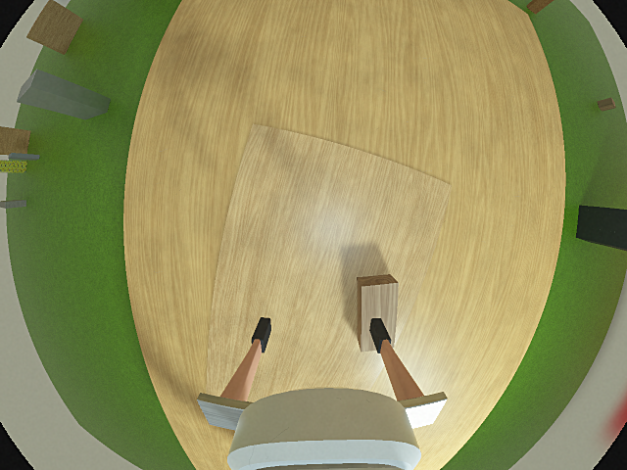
You're trying to reach the block. Move left or right?
[1] right
[2] left
=> [1]
Determine the left-right offset of the spot at <417, 320> from the fingertips.
[1] right by 13.8 centimeters
[2] left by 13.8 centimeters
=> [1]
how far ahead of the gripper tips is the block along its axis
[1] 3.3 centimeters
[2] 6.9 centimeters
=> [2]
The spot at <304, 86>, left or right of the fingertips, and how much?
=> Left by 1.9 centimeters.
Where along the depth axis is the spot at <417, 320>, counting from the camera?
[1] 120.1 centimeters
[2] 27.8 centimeters
[3] 249.3 centimeters
[4] 57.8 centimeters
=> [2]
Vertically, in the gripper's view, how far is the spot at <417, 23> from the jaws' center line?
[1] up by 38.4 centimeters
[2] down by 38.4 centimeters
=> [1]
Does pointing the jaws straight at the spot at <304, 86> require an upward or a downward shift in the gripper camera image?
[1] down
[2] up
=> [2]
